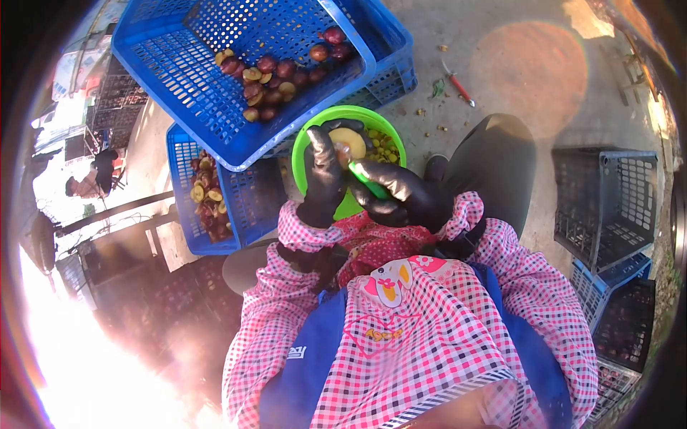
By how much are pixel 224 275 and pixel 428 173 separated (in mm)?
634

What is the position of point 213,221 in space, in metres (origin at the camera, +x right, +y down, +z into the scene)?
(-0.560, 0.004, 0.753)

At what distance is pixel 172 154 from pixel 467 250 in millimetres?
1029

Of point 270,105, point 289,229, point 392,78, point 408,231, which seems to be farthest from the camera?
point 270,105

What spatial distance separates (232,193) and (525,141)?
729 mm

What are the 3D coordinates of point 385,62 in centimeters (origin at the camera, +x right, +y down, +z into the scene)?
(6.4, -31.2, 34.9)

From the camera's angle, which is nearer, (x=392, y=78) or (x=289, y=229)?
(x=289, y=229)

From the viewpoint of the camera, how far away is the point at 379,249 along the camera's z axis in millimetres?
369

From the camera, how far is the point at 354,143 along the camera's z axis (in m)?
0.27

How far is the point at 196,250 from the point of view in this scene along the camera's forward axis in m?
0.73

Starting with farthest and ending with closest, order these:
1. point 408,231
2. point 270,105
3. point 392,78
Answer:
point 270,105 > point 392,78 > point 408,231

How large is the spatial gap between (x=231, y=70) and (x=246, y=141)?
239 millimetres

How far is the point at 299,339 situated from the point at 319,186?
0.634 ft

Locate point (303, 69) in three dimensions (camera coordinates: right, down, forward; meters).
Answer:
(-0.139, -0.417, 0.492)

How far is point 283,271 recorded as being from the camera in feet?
1.04

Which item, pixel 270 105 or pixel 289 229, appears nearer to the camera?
pixel 289 229

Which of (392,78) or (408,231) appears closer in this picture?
(408,231)

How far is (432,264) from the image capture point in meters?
0.25

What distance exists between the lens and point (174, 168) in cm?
65.6

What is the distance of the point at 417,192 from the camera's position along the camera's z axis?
10.41 inches

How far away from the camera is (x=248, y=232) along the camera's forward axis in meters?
0.69

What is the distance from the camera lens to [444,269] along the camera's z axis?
23.2 cm

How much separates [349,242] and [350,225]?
0.07 metres
